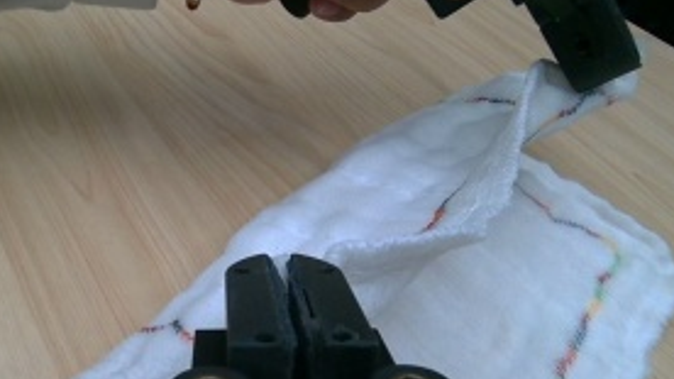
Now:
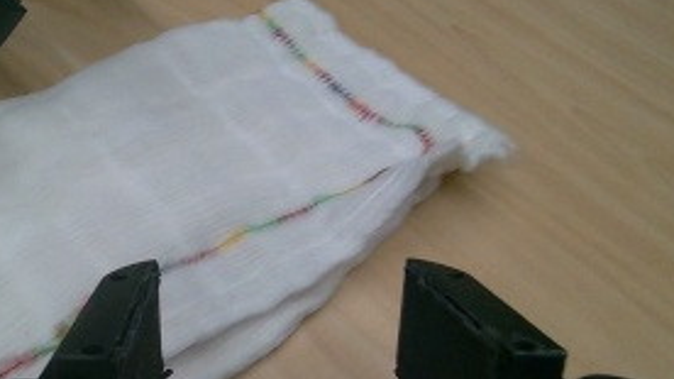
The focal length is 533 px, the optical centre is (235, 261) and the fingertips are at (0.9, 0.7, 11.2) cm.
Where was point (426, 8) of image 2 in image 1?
[611, 154]
